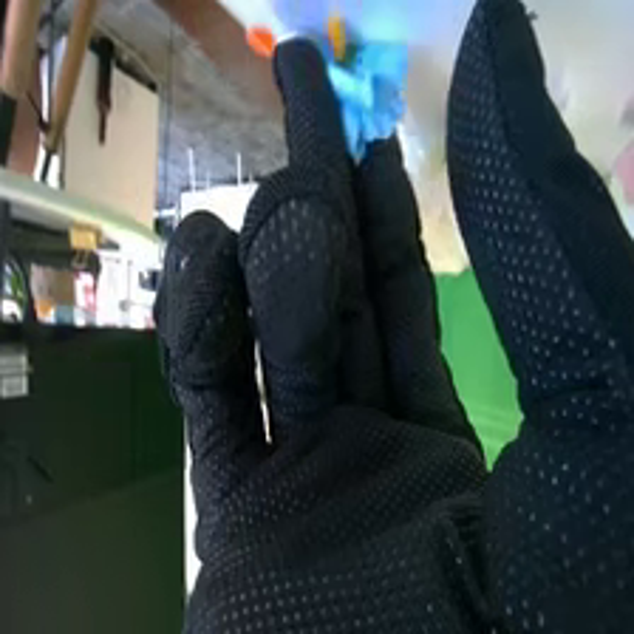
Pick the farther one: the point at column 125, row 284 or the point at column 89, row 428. the point at column 125, row 284
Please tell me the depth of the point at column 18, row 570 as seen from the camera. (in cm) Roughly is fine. 43 centimeters
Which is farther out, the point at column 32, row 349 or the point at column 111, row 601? the point at column 111, row 601
